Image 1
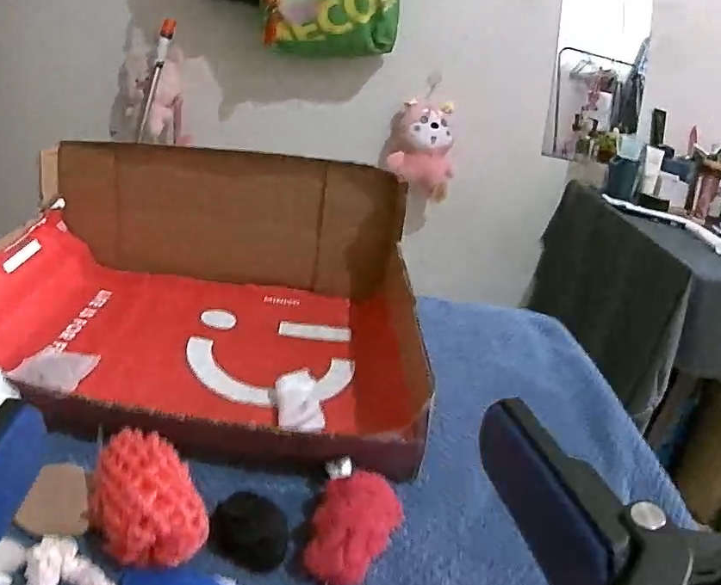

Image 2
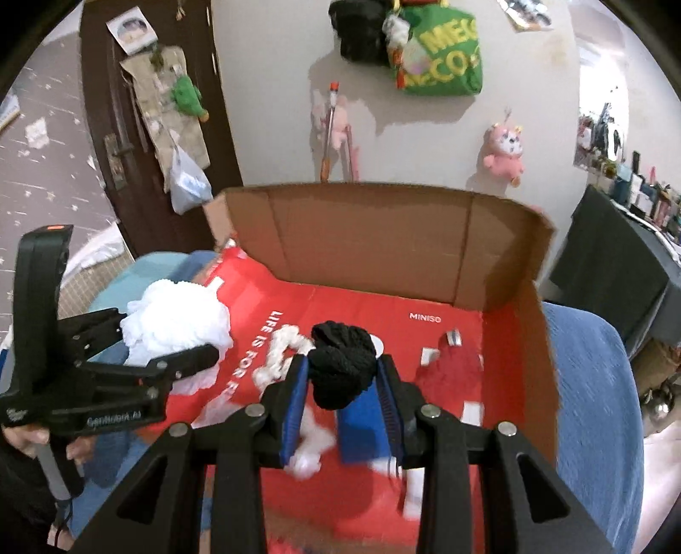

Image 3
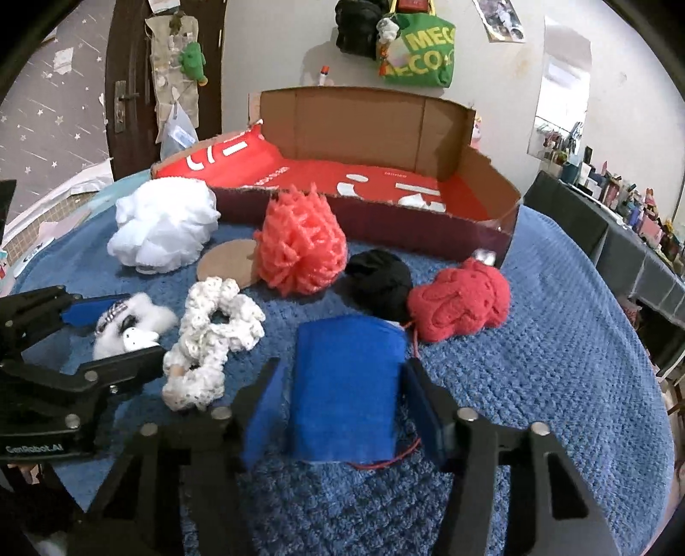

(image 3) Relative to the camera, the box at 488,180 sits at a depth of 0.219 m.
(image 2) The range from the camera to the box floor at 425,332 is 0.265 m.
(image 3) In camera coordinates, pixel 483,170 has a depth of 0.237 m.
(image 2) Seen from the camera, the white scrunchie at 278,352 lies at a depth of 0.232 m.
